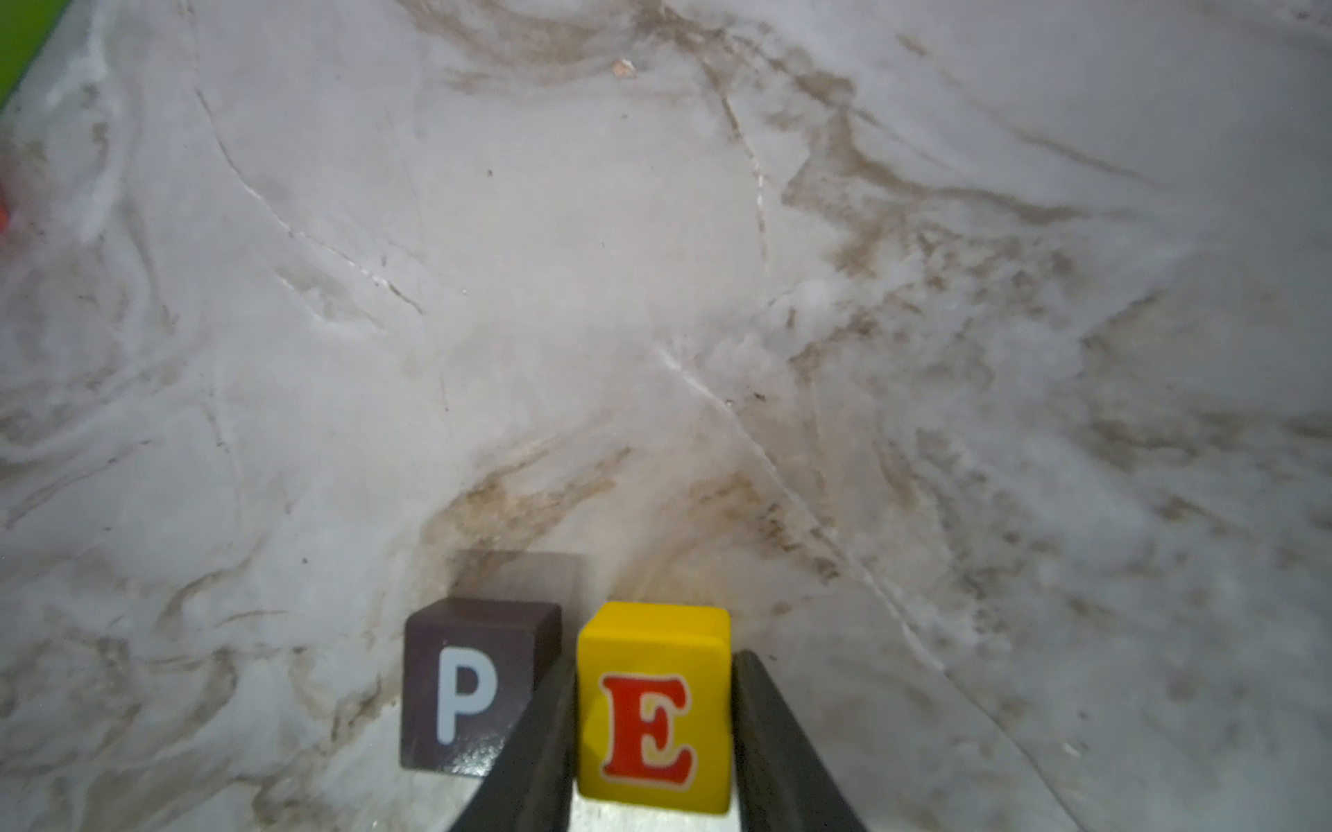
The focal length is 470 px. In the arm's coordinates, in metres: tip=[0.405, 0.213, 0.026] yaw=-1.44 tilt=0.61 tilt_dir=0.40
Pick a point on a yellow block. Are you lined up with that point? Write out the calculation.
Yellow block: pixel (653, 709)
Going straight down, the gripper lands at: (659, 680)
Gap right in the image ≈ 0.001 m
Gap up in the image ≈ -0.001 m
Image right, in the arm's axes = (cos(yaw), sin(yaw)) = (cos(-1.44), sin(-1.44)) = (0.130, -0.991)
Image up, in the arm's axes = (-sin(yaw), cos(yaw)) = (0.991, 0.130)
Move = gap right × image right + gap up × image up = 0.001 × (0.130, -0.991) + (-0.001) × (0.991, 0.130) = (-0.001, -0.001) m
Goal = tip + move = (0.405, 0.213) + (-0.001, -0.001) = (0.404, 0.212) m
Distance to move = √((-0.001)² + (-0.001)²) = 0.001 m
Lined up (within 0.02 m)? 0.001 < 0.02, so yes
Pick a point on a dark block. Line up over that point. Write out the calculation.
Dark block: pixel (469, 685)
Going straight down, the gripper lands at: (659, 680)
Gap right in the image ≈ -0.037 m
Gap up in the image ≈ -0.001 m
Image right, in the arm's axes = (cos(yaw), sin(yaw)) = (cos(-1.44), sin(-1.44)) = (0.130, -0.991)
Image up, in the arm's axes = (-sin(yaw), cos(yaw)) = (0.991, 0.130)
Move = gap right × image right + gap up × image up = -0.037 × (0.130, -0.991) + (-0.001) × (0.991, 0.130) = (-0.006, 0.037) m
Goal = tip + move = (0.405, 0.213) + (-0.006, 0.037) = (0.399, 0.250) m
Distance to move = √((-0.006)² + 0.037²) = 0.037 m
Lined up before moving (within 0.02 m)? 0.037 ≥ 0.02, so no
